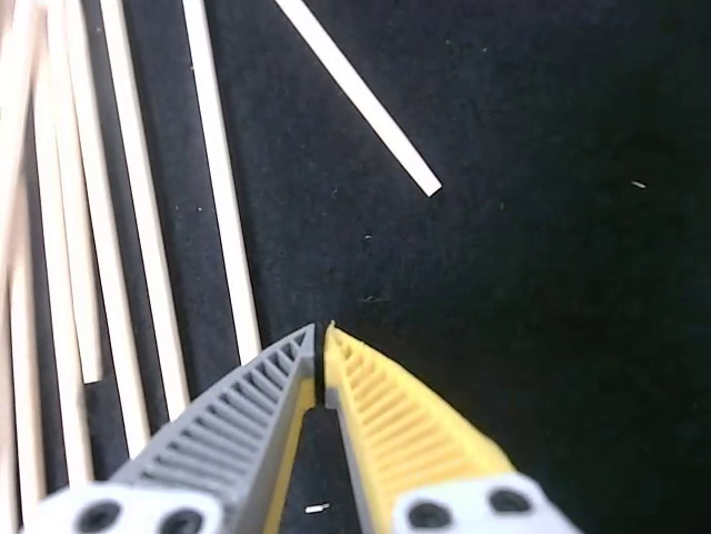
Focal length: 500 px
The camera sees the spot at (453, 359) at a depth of 14.1 cm.
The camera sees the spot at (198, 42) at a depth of 15.3 cm.
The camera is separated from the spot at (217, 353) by 14.8 cm.
